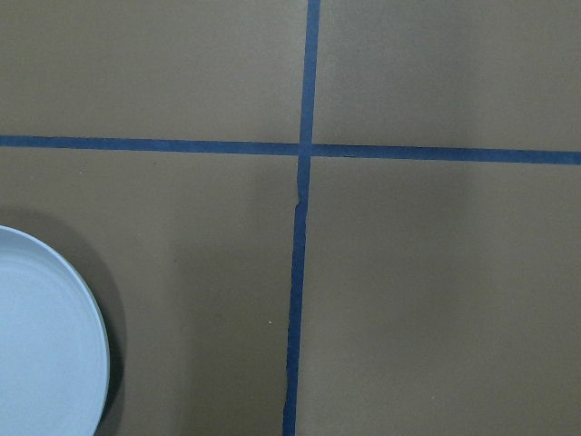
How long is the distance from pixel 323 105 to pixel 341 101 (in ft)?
0.050

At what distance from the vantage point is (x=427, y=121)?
13.18 inches

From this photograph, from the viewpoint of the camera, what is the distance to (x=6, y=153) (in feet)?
1.220

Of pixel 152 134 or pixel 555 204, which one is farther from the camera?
pixel 152 134

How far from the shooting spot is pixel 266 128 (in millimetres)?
348

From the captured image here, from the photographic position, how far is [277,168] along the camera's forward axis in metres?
0.346

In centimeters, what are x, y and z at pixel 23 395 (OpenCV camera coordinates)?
(-22.7, 15.2, 35.4)

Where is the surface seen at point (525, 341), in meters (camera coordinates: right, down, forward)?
(0.178, 0.096, 0.319)

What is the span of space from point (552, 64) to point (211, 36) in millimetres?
276

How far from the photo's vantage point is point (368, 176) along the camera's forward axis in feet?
1.107

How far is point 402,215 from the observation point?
0.333 meters

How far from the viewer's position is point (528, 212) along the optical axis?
0.324 metres

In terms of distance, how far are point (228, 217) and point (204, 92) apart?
108 mm

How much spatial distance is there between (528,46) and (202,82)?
264mm

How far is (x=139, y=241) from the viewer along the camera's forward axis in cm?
35.5

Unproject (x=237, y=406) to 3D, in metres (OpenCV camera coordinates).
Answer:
(-0.044, 0.153, 0.339)

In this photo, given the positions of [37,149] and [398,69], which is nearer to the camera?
[398,69]

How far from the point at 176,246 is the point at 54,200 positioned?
0.117 m

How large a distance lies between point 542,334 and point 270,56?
0.307m

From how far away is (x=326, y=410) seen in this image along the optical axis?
0.332m

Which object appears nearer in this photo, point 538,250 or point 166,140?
point 538,250
